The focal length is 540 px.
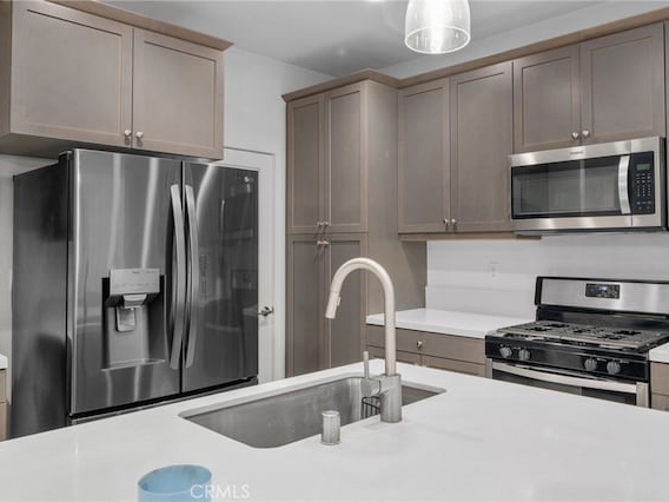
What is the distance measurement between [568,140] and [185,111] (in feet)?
6.54

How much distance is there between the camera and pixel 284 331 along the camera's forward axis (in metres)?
3.93

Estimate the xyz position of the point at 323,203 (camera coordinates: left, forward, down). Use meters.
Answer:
(0.07, 3.66, -0.32)

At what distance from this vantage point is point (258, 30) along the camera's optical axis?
3365 mm

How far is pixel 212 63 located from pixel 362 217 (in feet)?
4.06

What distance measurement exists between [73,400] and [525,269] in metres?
2.51

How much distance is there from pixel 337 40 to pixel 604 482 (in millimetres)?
3145

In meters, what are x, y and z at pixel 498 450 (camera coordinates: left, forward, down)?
(-0.34, 1.12, 0.41)

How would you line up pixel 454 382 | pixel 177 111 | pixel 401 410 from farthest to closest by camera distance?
pixel 177 111
pixel 454 382
pixel 401 410

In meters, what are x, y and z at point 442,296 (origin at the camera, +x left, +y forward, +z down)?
(-0.74, 3.71, 0.31)

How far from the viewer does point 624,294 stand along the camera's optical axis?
282cm

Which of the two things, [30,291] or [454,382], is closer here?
[454,382]

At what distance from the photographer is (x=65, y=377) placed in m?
2.22

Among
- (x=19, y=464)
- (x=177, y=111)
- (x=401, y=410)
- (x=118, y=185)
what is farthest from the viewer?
(x=177, y=111)

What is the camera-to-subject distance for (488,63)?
3.11 meters

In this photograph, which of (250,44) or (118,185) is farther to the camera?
(250,44)

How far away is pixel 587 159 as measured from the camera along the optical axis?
2.70m

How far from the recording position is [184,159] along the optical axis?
9.83 feet

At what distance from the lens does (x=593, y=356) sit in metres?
2.38

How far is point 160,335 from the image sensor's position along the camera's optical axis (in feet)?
7.90

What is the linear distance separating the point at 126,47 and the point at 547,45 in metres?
2.13

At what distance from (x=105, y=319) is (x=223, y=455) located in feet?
4.51

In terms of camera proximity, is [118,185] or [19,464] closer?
[19,464]
